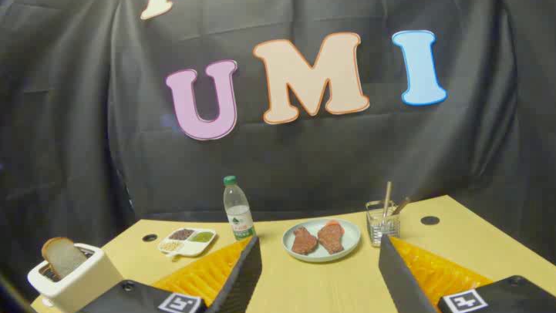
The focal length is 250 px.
I'd like to know the distance between point 128,165 and point 268,149. Report lengths in mm. Leave out the unit.
652

I'd like to know the distance between point 199,256 and point 149,227. Report lengths in mm. Leave out the unit.
369

I'd like to know the distance between point 345,82 and point 143,190. Report lengths in mm. Leave out the unit.
982

Distance of point 199,256 from the lens (mm)? Leave out the unit.
660

From where this photo was taken, how far away is point 345,82 (mm)? Leave out the unit.
826

Find the distance between point 128,165 and the camera. Report lengths in mm. Leave out the unit.
994

Is it the case that point 143,190 is closer to the camera than point 219,62? Answer yes or no.
no

